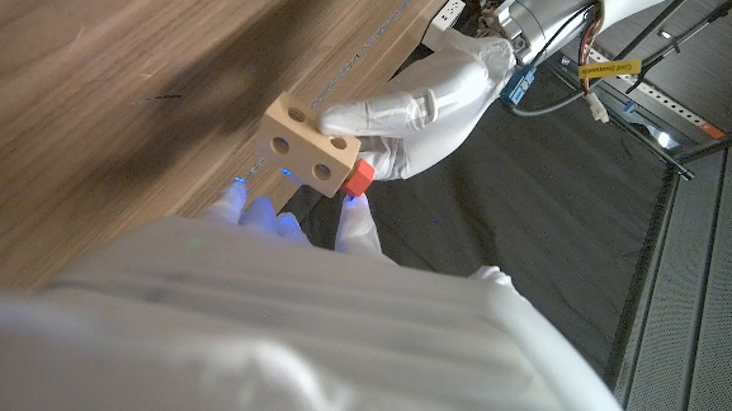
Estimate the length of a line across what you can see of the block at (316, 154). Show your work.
Physical span ≈ 6.5 cm
Endpoints: (262, 117), (348, 176)
Span in pixels = √((348 − 262)² + (176 − 117)²) = 104 px
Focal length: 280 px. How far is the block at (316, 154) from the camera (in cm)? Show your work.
Distance = focal length × physical span ÷ span in pixels = 280 × 6.5 ÷ 104 = 17.5 cm
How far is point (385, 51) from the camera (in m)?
0.60
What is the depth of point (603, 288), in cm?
71.6
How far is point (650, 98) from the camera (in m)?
1.65
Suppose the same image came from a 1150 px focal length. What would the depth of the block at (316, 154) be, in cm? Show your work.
Distance = focal length × physical span ÷ span in pixels = 1150 × 6.5 ÷ 104 = 71.9 cm
